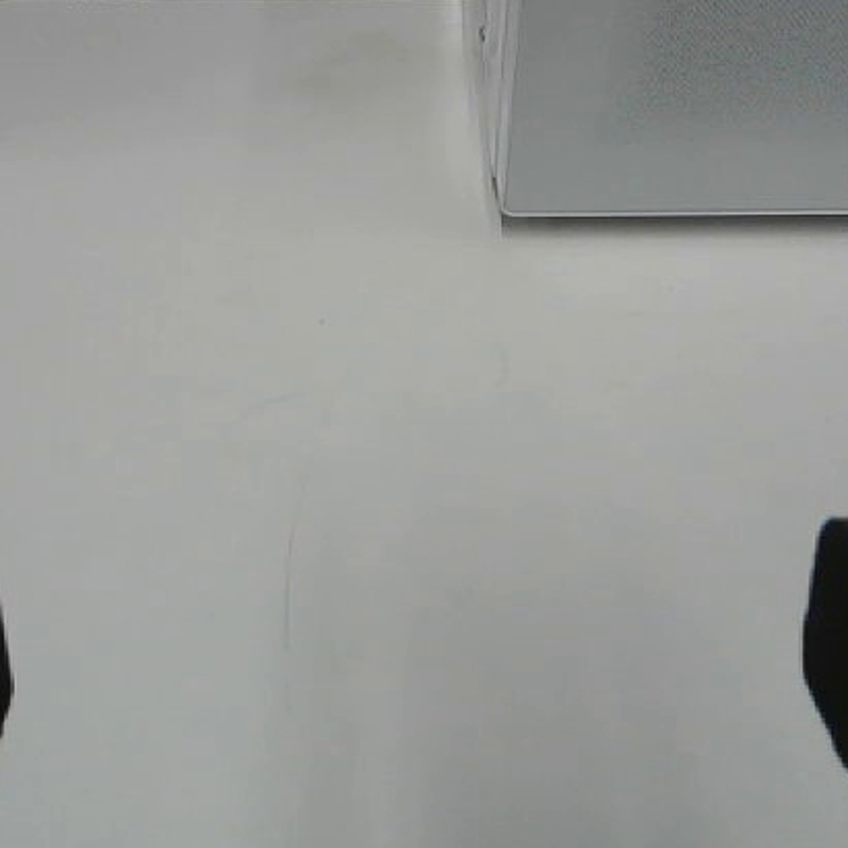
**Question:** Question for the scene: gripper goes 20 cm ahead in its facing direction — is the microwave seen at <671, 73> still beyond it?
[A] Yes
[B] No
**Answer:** A

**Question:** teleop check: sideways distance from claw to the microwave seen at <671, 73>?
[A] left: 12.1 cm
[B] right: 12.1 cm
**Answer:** B

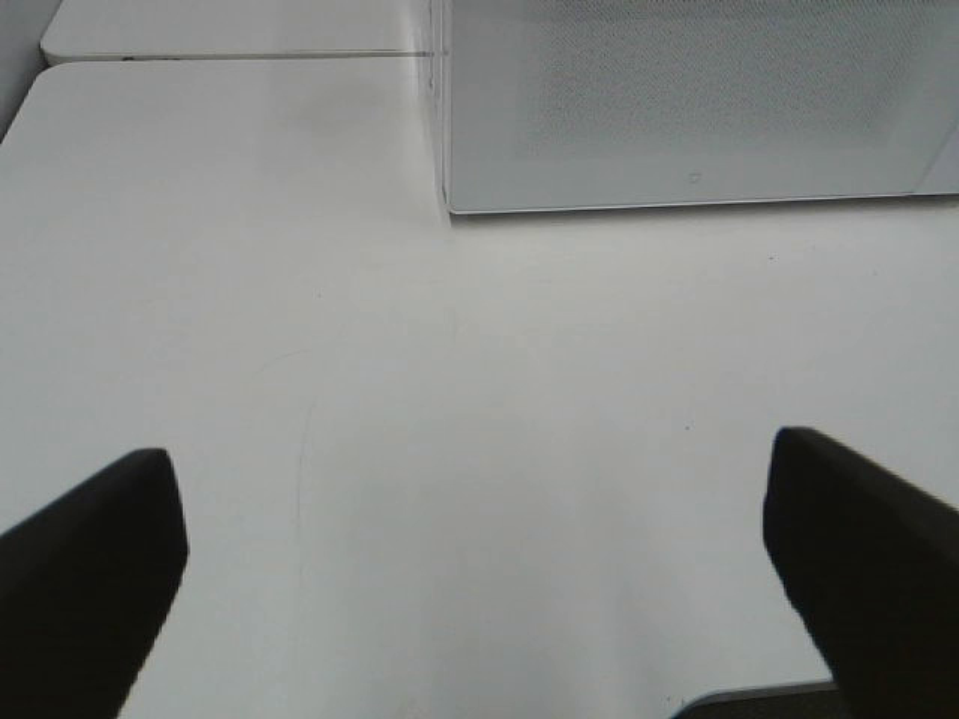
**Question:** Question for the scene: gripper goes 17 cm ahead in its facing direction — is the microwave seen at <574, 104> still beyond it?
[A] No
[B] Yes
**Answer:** B

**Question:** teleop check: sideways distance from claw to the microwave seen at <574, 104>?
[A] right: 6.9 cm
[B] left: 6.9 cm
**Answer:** A

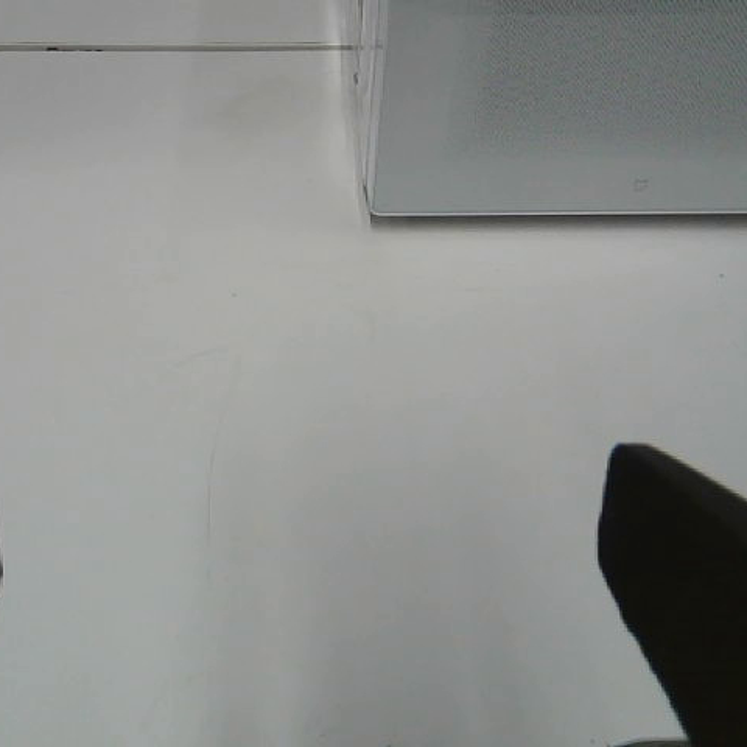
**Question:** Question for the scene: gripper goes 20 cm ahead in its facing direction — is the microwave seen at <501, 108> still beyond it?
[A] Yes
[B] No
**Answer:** A

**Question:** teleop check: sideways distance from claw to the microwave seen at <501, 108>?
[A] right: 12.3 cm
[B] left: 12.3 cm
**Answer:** A

